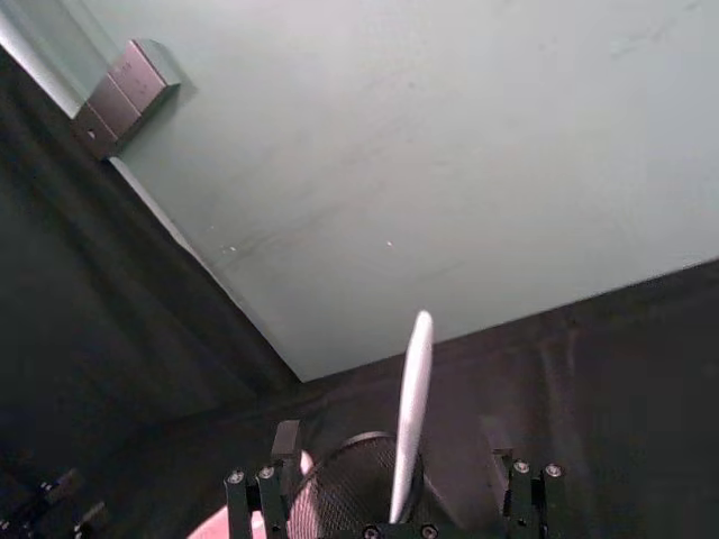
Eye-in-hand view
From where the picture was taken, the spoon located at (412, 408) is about 186 mm away.
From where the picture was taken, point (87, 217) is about 888 mm away.
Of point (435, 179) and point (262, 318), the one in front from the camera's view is point (435, 179).
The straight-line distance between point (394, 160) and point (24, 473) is 846 mm.
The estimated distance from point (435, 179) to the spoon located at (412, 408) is 587 mm.
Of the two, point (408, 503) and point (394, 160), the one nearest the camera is point (408, 503).
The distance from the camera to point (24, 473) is 773 mm.
